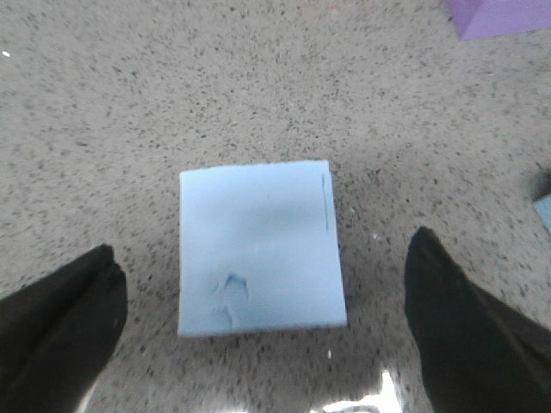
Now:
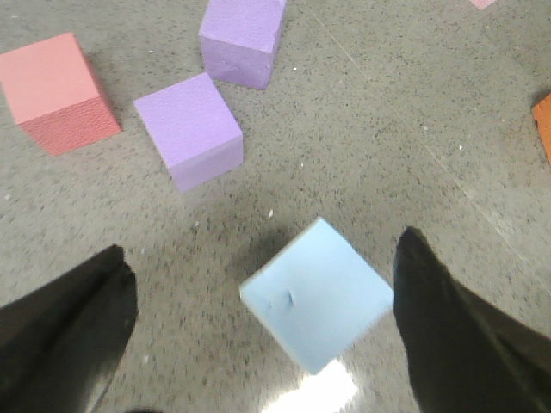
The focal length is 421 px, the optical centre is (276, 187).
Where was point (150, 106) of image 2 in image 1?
out of view
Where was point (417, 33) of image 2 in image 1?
out of view
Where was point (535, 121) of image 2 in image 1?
out of view
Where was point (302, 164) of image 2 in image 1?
out of view
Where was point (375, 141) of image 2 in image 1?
out of view
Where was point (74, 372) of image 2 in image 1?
on the gripper
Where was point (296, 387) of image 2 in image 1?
out of view
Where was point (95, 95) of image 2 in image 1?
out of view
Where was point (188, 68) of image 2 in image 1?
out of view
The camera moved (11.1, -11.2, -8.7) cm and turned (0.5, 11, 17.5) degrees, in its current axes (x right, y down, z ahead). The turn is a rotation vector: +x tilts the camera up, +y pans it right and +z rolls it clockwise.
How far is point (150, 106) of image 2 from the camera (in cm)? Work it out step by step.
Same point in image 1: out of view, so can't triangulate
Estimated depth ≈ 31.0 cm
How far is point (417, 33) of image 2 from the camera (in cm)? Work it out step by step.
Same point in image 1: out of view, so can't triangulate
Estimated depth ≈ 42.4 cm
